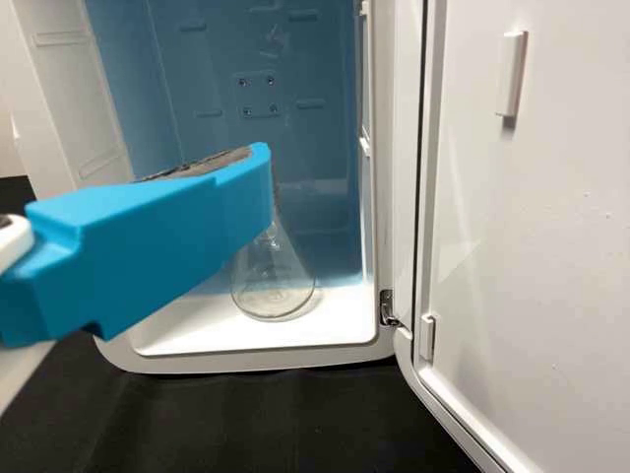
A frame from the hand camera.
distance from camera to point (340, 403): 35.5 cm
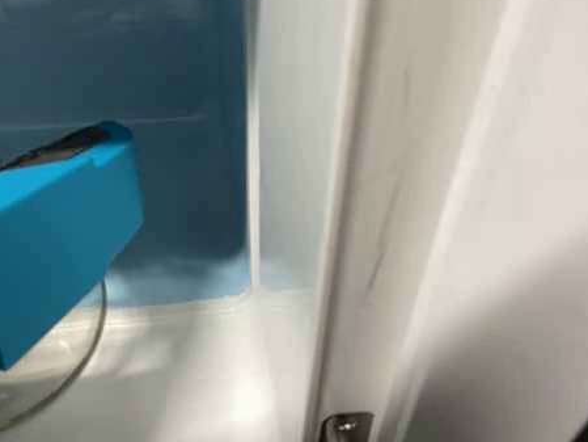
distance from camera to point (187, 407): 18.4 cm
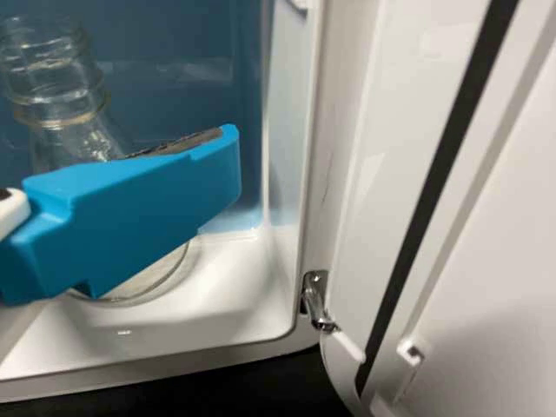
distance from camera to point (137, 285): 23.1 cm
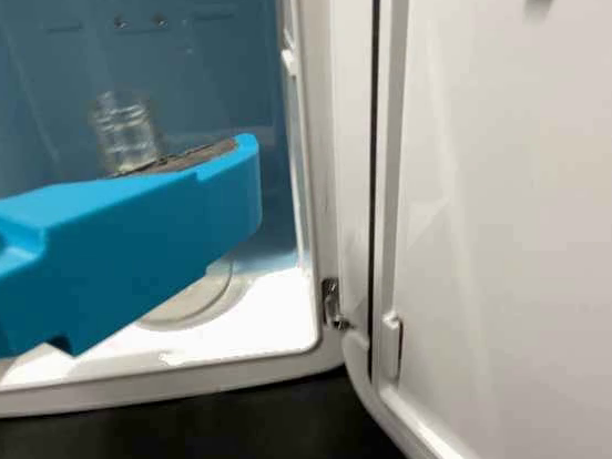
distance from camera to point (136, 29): 37.2 cm
